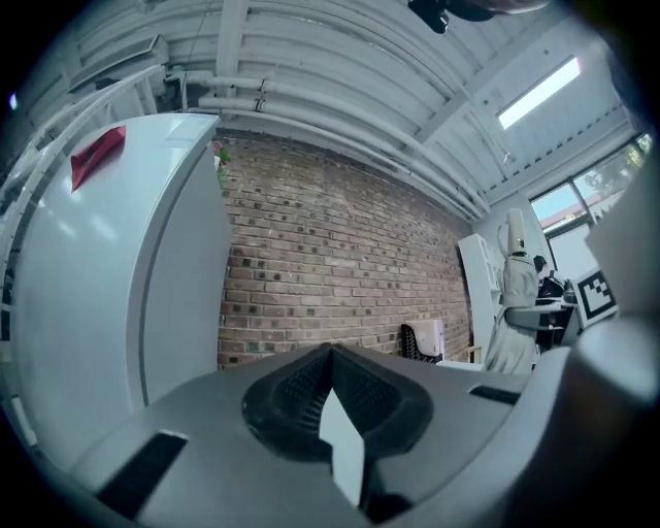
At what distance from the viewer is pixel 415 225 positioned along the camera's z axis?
4.875 feet

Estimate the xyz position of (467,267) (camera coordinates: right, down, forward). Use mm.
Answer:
(1695, 44, 1559)

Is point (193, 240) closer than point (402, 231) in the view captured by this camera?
Yes

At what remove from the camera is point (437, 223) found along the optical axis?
5.717 ft

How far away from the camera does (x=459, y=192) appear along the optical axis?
1.747 metres

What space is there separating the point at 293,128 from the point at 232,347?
1.766 m

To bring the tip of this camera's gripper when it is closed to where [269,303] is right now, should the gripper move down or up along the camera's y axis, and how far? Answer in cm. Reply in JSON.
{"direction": "down", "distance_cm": 15.2}

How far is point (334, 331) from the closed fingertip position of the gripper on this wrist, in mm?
803

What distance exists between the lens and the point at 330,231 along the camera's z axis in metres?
1.041

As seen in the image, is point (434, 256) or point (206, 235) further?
point (434, 256)

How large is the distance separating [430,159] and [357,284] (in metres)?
1.555

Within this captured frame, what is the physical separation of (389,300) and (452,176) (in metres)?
1.754

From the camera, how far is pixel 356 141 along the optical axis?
48.77 inches

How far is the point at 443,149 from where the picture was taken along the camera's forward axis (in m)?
1.508

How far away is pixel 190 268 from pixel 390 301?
1107 millimetres

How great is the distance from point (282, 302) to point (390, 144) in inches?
65.56

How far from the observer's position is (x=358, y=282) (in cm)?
100.2

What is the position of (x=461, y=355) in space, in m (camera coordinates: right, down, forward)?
(1.411, 0.985, 1.237)

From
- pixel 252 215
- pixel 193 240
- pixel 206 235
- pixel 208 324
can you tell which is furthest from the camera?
pixel 252 215

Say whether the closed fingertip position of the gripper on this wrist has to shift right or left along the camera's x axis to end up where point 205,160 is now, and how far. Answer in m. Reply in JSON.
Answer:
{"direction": "left", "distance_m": 0.296}

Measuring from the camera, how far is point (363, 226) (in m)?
1.176

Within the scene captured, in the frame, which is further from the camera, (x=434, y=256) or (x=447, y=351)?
(x=434, y=256)

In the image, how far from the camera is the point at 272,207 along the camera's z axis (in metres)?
0.933

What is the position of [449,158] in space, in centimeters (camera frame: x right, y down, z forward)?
(167.2, -149.4, 162.4)

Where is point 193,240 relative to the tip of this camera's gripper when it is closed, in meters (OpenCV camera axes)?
(-0.335, -0.109, 0.190)

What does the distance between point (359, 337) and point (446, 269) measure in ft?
4.335

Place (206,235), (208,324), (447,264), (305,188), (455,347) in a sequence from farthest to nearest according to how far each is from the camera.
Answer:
(447,264)
(455,347)
(305,188)
(208,324)
(206,235)
